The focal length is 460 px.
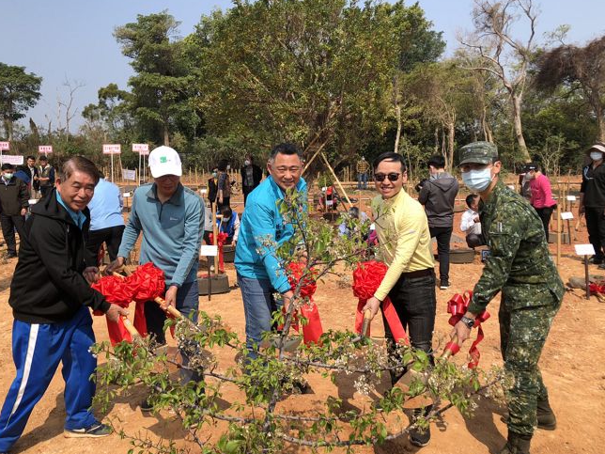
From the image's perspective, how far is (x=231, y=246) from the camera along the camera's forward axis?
8714mm

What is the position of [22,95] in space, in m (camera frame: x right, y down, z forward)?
(-24.39, -11.44, 39.83)

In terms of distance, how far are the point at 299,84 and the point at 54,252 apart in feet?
47.5

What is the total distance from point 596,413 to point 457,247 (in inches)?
271

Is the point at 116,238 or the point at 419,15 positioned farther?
the point at 419,15

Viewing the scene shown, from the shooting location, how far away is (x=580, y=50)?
24.7 metres

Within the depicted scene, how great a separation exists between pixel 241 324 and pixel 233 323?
12 centimetres

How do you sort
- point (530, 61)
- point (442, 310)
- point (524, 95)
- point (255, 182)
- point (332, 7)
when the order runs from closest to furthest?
point (442, 310) < point (255, 182) < point (332, 7) < point (530, 61) < point (524, 95)

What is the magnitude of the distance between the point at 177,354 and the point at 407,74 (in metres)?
30.2

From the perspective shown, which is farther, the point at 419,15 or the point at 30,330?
the point at 419,15

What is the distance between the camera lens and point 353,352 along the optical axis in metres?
2.02

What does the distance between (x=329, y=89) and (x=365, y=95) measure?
1418 mm

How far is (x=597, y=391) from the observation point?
3822mm

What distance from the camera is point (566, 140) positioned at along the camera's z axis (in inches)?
1258

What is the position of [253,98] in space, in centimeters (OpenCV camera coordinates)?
(-179, -467, 1662)

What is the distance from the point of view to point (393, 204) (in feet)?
9.87

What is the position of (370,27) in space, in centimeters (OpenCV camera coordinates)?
(241, -706, 1626)

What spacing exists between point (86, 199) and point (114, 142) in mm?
38348

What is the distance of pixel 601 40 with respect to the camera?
2407cm

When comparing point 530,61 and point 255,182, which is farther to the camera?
point 530,61

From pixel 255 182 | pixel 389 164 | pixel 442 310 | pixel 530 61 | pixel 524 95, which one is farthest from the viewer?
pixel 524 95

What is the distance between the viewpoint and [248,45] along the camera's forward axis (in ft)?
51.7

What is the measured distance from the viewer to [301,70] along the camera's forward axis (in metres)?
16.4
